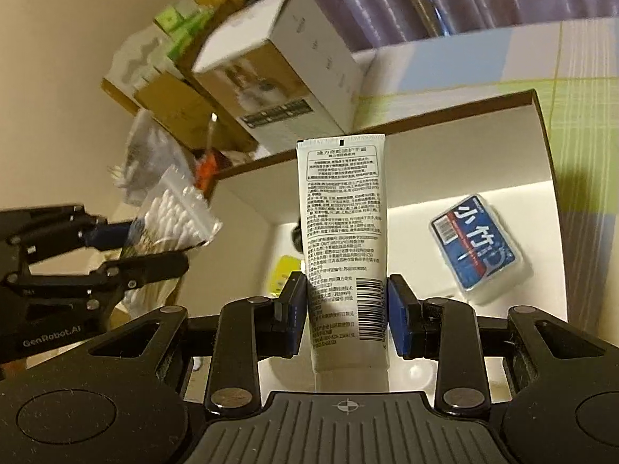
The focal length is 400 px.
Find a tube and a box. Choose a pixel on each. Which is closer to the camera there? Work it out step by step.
Tube: pixel (340, 172), depth ~ 14.9 cm
Box: pixel (275, 65), depth ~ 42.5 cm
Depths: 14.9 < 42.5
Answer: tube
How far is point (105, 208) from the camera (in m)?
1.49
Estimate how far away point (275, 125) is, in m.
0.52
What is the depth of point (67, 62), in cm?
127.9
